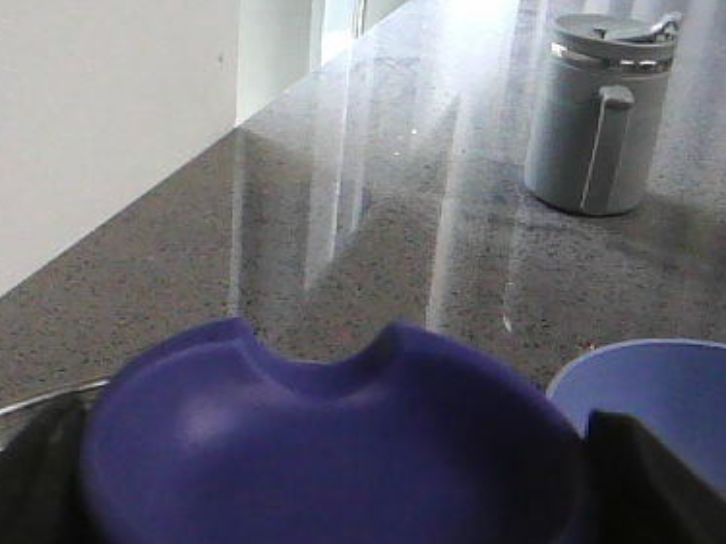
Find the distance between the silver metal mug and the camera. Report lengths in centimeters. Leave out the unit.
62.1
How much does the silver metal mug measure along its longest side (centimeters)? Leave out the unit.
13.8
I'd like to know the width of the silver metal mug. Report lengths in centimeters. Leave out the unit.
7.9
